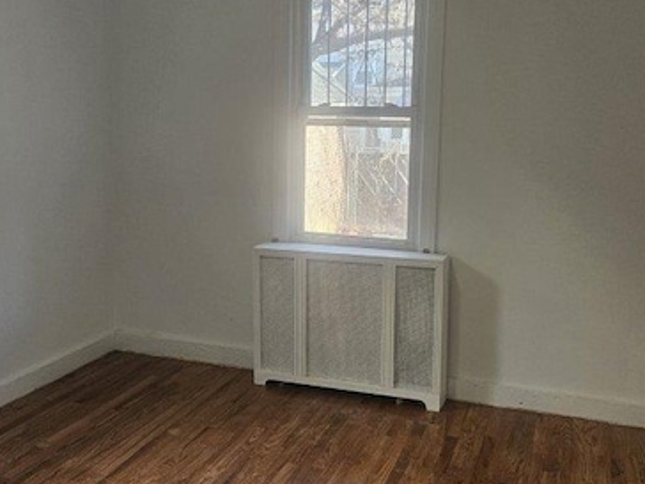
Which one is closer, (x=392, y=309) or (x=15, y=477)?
(x=15, y=477)

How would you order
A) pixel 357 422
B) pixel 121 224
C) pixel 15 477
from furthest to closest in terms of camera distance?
pixel 121 224 > pixel 357 422 > pixel 15 477

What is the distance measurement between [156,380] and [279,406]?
0.75 meters

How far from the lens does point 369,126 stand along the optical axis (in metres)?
3.63

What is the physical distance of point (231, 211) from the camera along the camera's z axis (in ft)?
12.9

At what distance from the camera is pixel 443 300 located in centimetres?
346

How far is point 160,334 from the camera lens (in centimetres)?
421

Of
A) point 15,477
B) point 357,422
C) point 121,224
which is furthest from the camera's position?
point 121,224

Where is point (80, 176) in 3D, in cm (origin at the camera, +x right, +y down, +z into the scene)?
(-134, -37, 387)

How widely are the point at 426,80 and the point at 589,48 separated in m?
0.75

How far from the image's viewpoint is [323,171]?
12.4 ft

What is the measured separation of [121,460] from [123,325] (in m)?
1.40

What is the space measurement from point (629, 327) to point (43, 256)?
115 inches

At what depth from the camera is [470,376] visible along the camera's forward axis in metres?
3.63

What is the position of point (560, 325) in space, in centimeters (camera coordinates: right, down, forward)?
(114, 40, 345)

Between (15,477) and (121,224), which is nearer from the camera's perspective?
(15,477)

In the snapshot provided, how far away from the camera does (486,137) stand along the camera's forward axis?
3.39 meters

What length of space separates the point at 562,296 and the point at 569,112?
0.87 meters

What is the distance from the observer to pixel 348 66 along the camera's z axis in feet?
11.9

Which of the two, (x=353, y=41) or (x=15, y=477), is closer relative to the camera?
(x=15, y=477)

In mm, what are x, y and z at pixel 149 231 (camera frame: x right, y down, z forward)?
(-1007, -65, 4104)

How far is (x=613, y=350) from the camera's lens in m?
3.39

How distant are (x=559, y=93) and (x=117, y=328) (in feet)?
9.25
